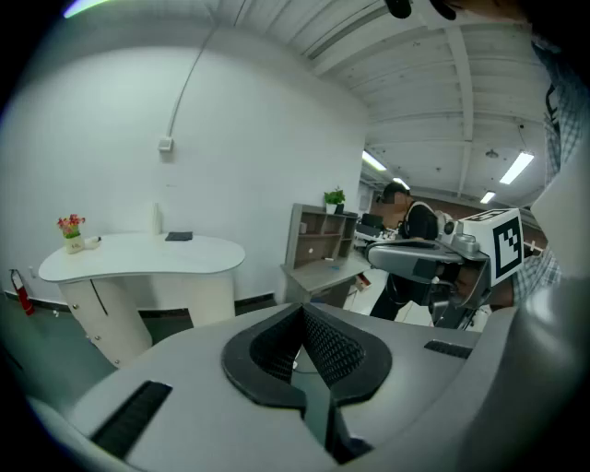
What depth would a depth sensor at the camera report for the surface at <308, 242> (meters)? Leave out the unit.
1.47
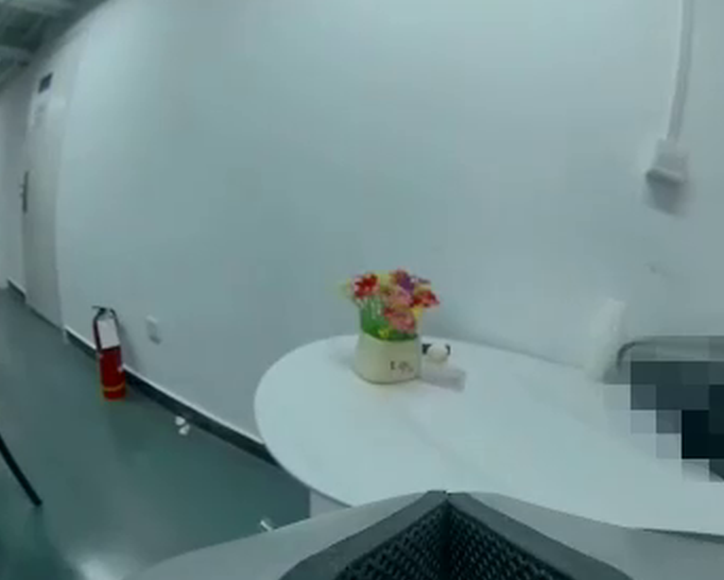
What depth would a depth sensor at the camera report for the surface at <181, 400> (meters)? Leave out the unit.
1.45
